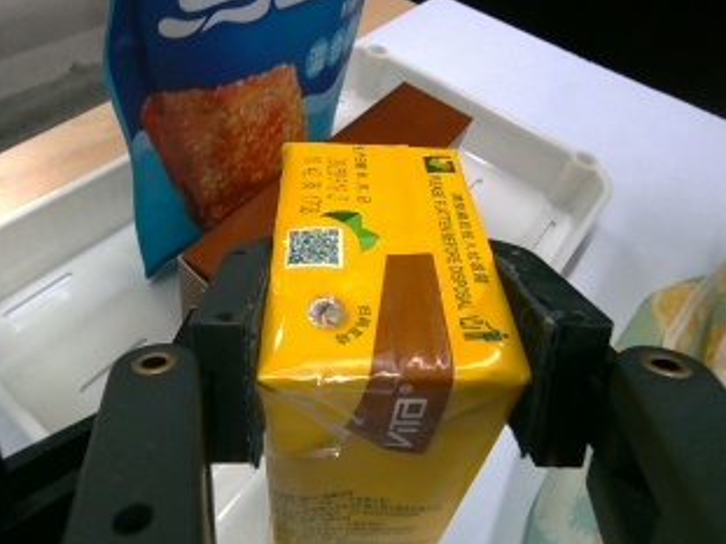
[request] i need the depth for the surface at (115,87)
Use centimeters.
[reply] 16.5 centimeters.
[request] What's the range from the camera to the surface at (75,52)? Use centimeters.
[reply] 146.7 centimeters.
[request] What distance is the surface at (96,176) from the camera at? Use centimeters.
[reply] 23.4 centimeters.
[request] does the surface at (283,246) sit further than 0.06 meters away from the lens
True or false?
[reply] True.
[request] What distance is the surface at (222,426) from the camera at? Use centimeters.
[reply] 7.6 centimeters.
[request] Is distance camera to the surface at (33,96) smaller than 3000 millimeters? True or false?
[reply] True.
